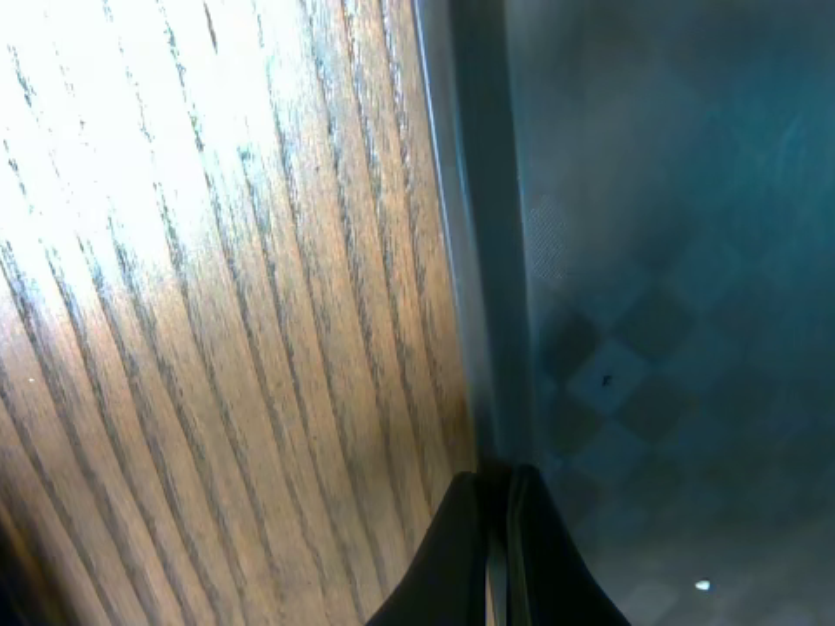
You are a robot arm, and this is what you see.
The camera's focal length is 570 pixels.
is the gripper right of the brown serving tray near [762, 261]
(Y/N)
N.

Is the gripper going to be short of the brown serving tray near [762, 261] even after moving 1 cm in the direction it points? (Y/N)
Y.

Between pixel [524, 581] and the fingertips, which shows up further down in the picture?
Pixel [524, 581].

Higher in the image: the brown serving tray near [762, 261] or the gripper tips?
The brown serving tray near [762, 261].

